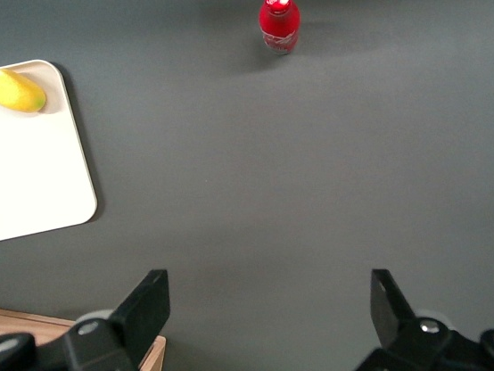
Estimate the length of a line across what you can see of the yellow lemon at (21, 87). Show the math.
True span ~ 5.1 cm
Opposite edges: (14, 109), (25, 76)
Span in the image = sqrt((25 - 14)**2 + (109 - 76)**2) = 35 px
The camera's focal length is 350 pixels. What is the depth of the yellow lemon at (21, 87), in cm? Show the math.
Distance = focal length * true span / span in the image = 350 * 5.1 / 35 = 51.0 cm
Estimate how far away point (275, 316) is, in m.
0.585
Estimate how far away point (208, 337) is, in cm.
58.7
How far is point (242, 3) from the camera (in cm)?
53.4
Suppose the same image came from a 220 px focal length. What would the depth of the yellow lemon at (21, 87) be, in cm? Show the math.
Distance = focal length * true span / span in the image = 220 * 5.1 / 35 = 32.1 cm
